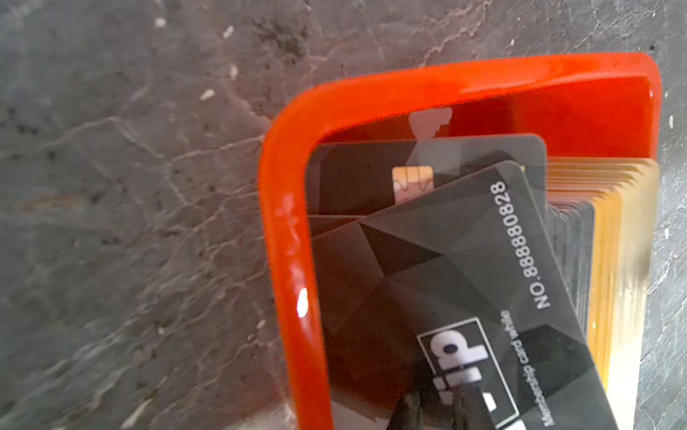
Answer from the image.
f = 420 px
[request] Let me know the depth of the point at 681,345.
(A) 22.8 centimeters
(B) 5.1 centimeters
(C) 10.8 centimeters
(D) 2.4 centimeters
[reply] A
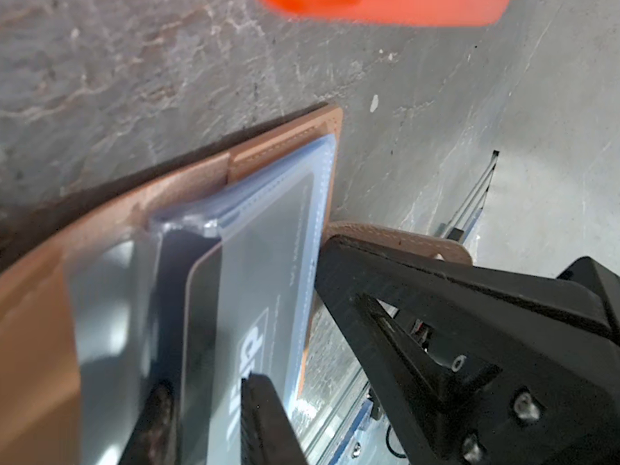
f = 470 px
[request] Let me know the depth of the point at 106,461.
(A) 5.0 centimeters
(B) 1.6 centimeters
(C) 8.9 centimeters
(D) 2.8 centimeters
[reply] C
